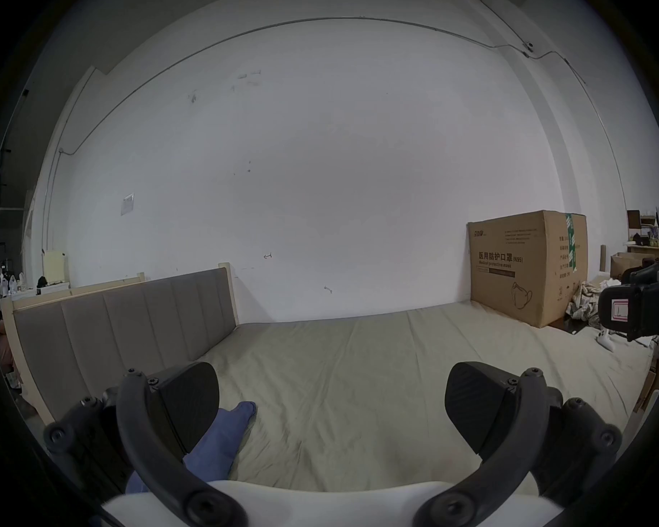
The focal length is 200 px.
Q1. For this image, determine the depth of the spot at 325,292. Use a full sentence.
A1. From where the picture was taken, the spot at 325,292 is about 114.7 centimetres away.

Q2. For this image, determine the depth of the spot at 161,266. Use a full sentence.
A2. From where the picture was taken, the spot at 161,266 is about 118.6 centimetres away.

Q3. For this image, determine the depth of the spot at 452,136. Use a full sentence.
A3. From where the picture was taken, the spot at 452,136 is about 102.3 centimetres away.

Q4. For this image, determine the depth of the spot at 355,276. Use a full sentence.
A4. From where the picture was taken, the spot at 355,276 is about 113.4 centimetres away.

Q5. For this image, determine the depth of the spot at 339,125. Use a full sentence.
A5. From where the picture was taken, the spot at 339,125 is about 106.7 centimetres away.

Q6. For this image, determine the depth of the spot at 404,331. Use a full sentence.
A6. From where the picture was taken, the spot at 404,331 is about 82.7 centimetres away.

